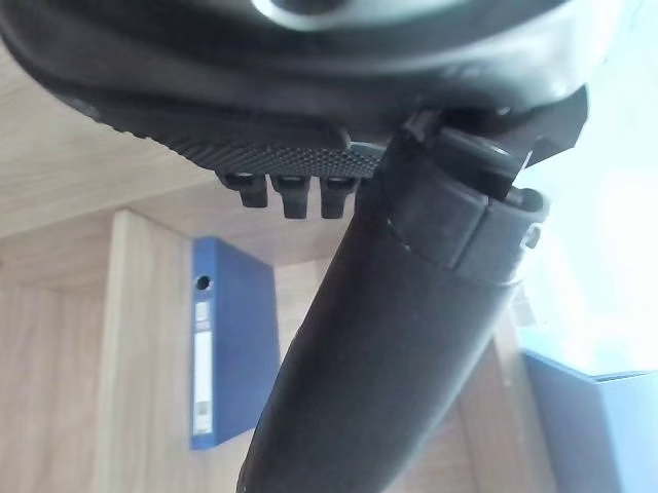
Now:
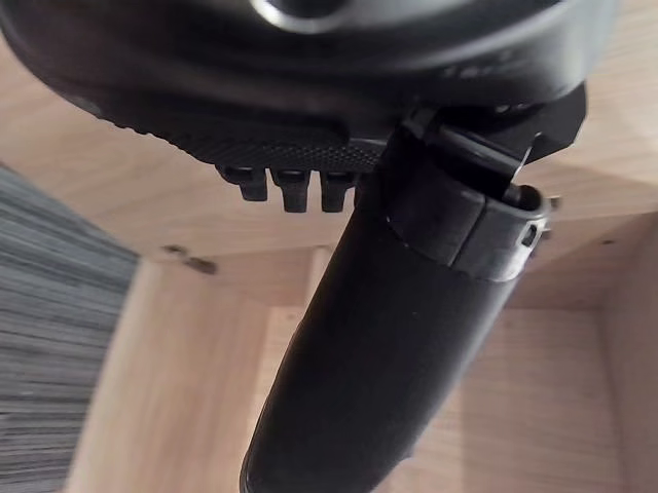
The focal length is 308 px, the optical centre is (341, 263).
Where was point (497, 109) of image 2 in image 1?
on the gripper
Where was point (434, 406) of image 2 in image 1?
on the gripper
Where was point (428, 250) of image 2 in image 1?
on the gripper
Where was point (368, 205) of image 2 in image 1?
on the gripper
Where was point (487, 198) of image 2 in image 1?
on the gripper
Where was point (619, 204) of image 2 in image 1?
hidden
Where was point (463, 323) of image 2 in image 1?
on the gripper
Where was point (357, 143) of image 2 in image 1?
on the gripper
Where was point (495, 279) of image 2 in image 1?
on the gripper
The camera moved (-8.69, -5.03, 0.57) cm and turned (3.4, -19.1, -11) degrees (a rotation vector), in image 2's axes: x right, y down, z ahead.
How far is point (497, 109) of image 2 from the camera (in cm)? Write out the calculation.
Same point in image 1: it moves with the camera, so can't triangulate
Estimated depth: about 5.6 cm
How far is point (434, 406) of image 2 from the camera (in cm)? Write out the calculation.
Same point in image 1: it moves with the camera, so can't triangulate
Estimated depth: about 6.2 cm
